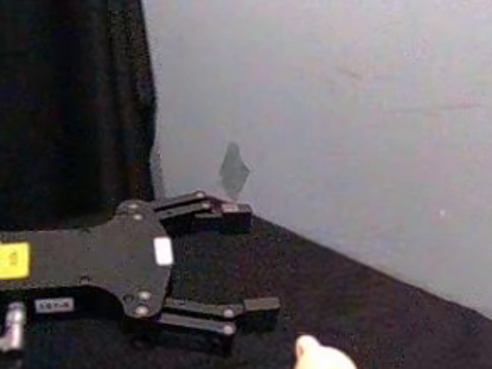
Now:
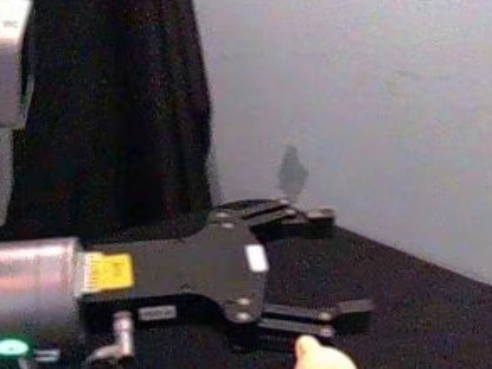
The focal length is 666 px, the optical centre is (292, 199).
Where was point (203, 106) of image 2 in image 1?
[148, 102]
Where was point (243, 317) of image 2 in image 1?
[142, 312]
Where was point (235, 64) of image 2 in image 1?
[180, 59]
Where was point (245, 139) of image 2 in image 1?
[188, 135]
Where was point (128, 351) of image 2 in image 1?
[17, 344]
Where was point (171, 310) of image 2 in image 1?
[68, 303]
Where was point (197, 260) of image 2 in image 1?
[101, 251]
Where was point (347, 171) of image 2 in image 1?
[287, 170]
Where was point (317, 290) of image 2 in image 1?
[247, 290]
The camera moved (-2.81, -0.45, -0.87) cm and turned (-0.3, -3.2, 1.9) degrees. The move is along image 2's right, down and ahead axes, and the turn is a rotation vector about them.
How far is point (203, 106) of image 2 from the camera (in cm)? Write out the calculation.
In image 1: (148, 102)
Lens distortion: small
Corrected for the turn = (148, 102) rotated by (0.3, 3.2, -1.9) degrees = (183, 104)
Disparity in x = 183 - 203 = -20 px
Pixels from centre = 183 - 292 = -109 px
Depth = (focal length * move right - pixels from centre * move ahead) / disparity = (666 * (-2.81) - (-109) * (-0.87)) / (-20) = (-1871.46 - 94.83) / (-20) = -1966.29 / (-20) = 98.3 cm
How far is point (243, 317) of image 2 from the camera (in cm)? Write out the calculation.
In image 1: (142, 312)
Lens distortion: small
Corrected for the turn = (142, 312) rotated by (0.3, 3.2, -1.9) degrees = (184, 311)
Disparity in x = 184 - 243 = -59 px
Pixels from centre = 184 - 292 = -108 px
Depth = (focal length * move right - pixels from centre * move ahead) / disparity = (666 * (-2.81) - (-108) * (-0.87)) / (-59) = (-1871.46 - 93.96) / (-59) = -1965.42 / (-59) = 33.3 cm
